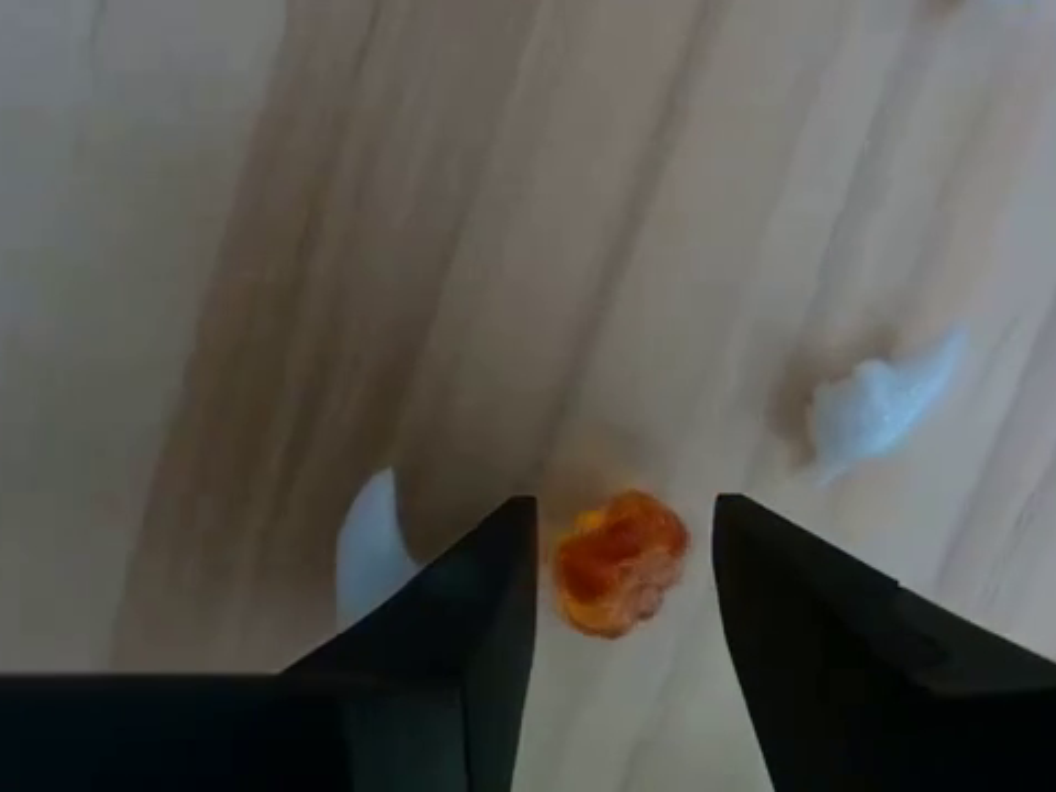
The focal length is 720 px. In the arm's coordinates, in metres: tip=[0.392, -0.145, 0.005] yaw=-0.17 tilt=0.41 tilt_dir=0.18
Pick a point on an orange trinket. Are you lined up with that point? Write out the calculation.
Orange trinket: pixel (619, 559)
Where the gripper would land: (625, 519)
Gap right in the picture ≈ -0.003 m
Gap up in the picture ≈ -0.006 m
Picture right, in the arm's axes = (cos(yaw), sin(yaw)) = (cos(-0.17), sin(-0.17)) = (0.986, -0.169)
Picture up, in the arm's axes = (-sin(yaw), cos(yaw)) = (0.169, 0.986)
Move = gap right × picture right + gap up × picture up = -0.003 × (0.986, -0.169) + (-0.006) × (0.169, 0.986) = (-0.004, -0.005) m
Goal = tip + move = (0.392, -0.145) + (-0.004, -0.005) = (0.388, -0.150) m
Length of the move = √((-0.004)² + (-0.005)²) = 0.006 m
Lined up (within 0.02 m)? 0.006 < 0.02, so yes
